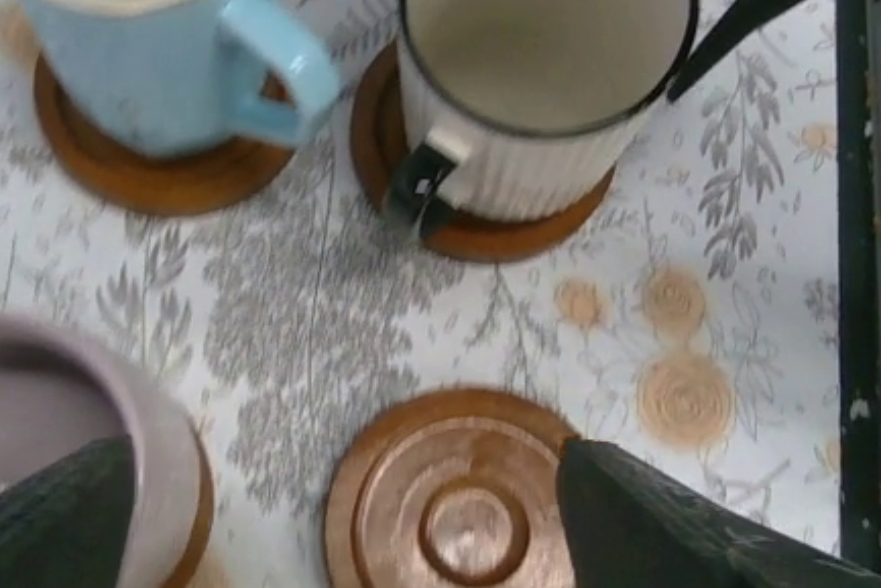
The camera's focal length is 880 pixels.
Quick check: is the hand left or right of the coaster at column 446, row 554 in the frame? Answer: left
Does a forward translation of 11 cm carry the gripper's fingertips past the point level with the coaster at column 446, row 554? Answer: yes
